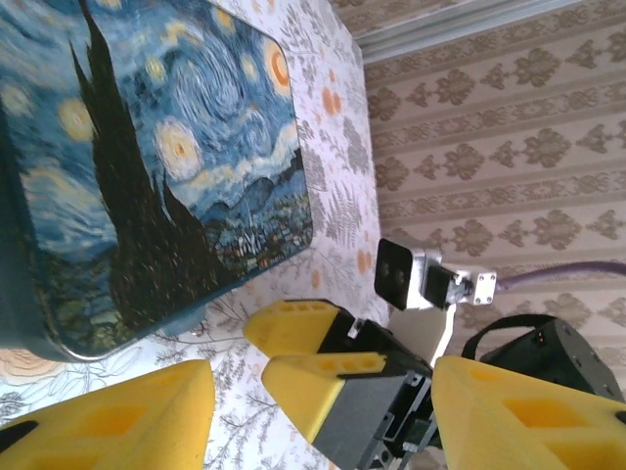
Q1. Quick one: depth of the box at pixel (166, 166), in millimetres?
A1. Roughly 138 mm.

Q2. Could you estimate how far the surface at (2, 179) is from the camera, in millimetres?
A2. Roughly 91 mm.

Q3. Is the surface at (175, 40) further away from the camera than the surface at (161, 453)? Write 1 for yes and 0 for no.
A3. 1

Q4. what depth is the surface at (578, 212) at
[millimetres]
A4. Roughly 630 mm.

Q5. How far into the scene is the surface at (156, 451), counting from the camera, in millimetres?
A5. Roughly 63 mm.

Q6. I'd like to know which is nearer the camera: the surface at (517, 19) or the surface at (157, 219).
A6. The surface at (157, 219).

